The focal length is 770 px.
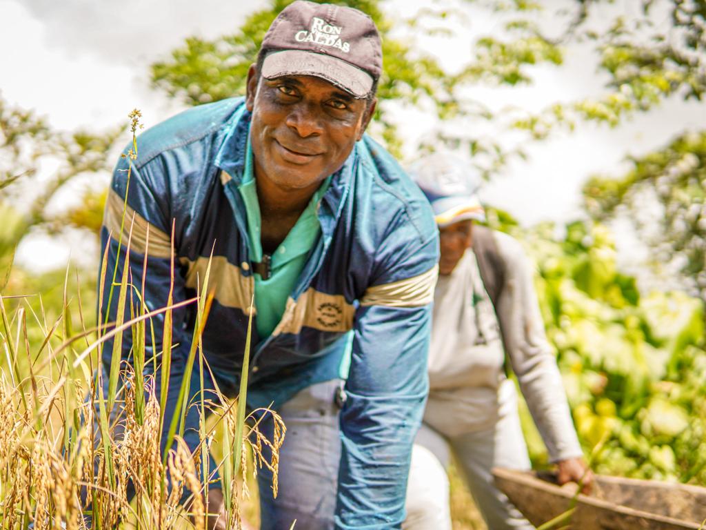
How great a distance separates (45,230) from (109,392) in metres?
4.40

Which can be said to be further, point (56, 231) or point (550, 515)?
point (56, 231)

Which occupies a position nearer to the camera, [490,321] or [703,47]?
[490,321]

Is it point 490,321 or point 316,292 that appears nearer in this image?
point 316,292

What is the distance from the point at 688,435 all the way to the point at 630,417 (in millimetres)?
352

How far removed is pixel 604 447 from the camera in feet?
15.4

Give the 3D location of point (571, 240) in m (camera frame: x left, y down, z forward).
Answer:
(-1.66, -0.19, 5.86)

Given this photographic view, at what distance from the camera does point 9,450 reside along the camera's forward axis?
1439mm

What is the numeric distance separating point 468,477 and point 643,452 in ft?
6.08

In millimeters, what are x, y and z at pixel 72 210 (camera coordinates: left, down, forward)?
(2063, -398, 5695)

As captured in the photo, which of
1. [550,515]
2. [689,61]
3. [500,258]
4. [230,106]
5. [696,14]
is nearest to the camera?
[230,106]

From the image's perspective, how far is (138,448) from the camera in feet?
4.54

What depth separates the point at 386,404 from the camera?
2.17 m

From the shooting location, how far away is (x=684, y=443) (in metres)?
4.65

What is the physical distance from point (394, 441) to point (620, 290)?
12.7 feet

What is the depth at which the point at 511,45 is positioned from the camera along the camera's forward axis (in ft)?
18.2

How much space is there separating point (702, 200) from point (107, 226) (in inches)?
217

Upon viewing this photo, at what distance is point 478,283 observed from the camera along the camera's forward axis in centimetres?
332

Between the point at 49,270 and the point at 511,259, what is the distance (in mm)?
4919

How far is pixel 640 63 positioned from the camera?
5777 mm

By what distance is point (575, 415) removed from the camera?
4.83m

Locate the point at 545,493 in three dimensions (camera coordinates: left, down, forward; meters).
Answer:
(-0.68, 0.81, 2.75)

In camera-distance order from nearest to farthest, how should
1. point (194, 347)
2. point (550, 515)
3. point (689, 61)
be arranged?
point (194, 347) < point (550, 515) < point (689, 61)
